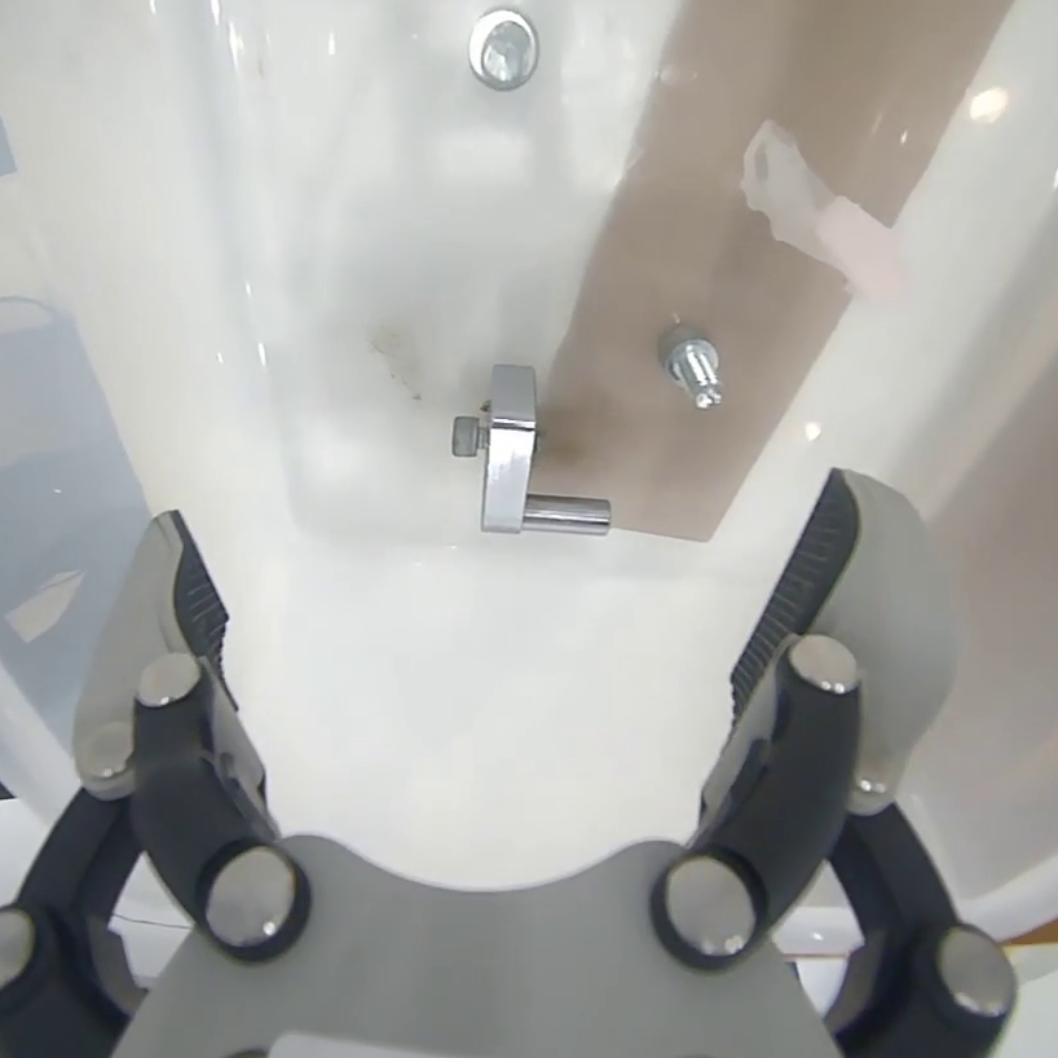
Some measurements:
How wide is the washer near (502, 47), so I know how far to open the claw (centimeters)? Number only.
1.3

Of the washer near (502, 47) and the bracket near (514, 446), which one is farther from the camera?
bracket

